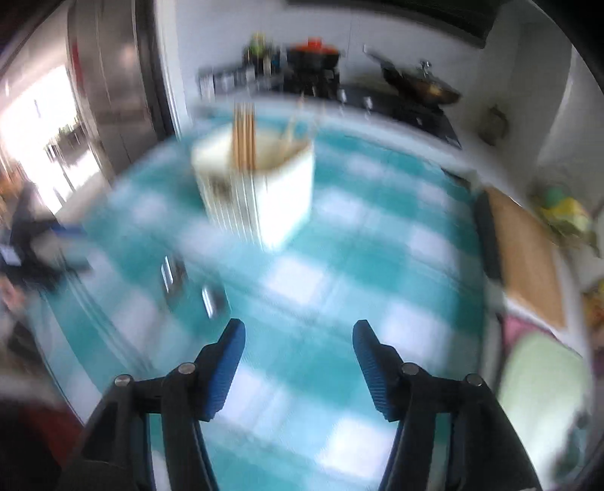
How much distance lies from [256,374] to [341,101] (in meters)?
0.798

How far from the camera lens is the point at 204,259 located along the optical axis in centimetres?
34.1

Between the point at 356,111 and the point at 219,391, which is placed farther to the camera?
the point at 356,111

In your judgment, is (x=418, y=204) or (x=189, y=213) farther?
(x=418, y=204)

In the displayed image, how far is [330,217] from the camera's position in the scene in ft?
1.311

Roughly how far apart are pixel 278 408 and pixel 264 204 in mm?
250

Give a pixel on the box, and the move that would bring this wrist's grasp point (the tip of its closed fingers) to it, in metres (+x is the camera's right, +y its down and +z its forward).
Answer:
(261, 185), offset (-0.044, -0.124, 0.129)

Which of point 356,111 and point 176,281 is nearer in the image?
point 176,281

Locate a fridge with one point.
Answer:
[109,79]

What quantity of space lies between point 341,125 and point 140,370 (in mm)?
723

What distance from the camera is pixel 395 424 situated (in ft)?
0.711

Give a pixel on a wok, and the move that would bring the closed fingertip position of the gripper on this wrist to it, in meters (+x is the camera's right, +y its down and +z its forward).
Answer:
(418, 84), offset (0.385, -0.599, 0.375)

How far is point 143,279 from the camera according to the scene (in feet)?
1.031

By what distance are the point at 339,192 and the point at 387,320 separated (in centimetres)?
26.5

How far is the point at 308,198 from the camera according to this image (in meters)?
0.379

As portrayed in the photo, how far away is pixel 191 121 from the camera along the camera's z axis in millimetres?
761

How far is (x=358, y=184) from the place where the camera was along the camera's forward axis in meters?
0.457

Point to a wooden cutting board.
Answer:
[524, 260]

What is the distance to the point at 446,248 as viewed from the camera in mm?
374

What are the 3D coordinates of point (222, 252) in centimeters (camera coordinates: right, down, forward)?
(-11.7, -1.3, 35.0)

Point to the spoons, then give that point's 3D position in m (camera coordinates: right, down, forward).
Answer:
[211,301], at (-0.115, 0.053, 0.290)

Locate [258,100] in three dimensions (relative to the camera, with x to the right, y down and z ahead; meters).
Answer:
(-0.128, -0.526, 0.620)
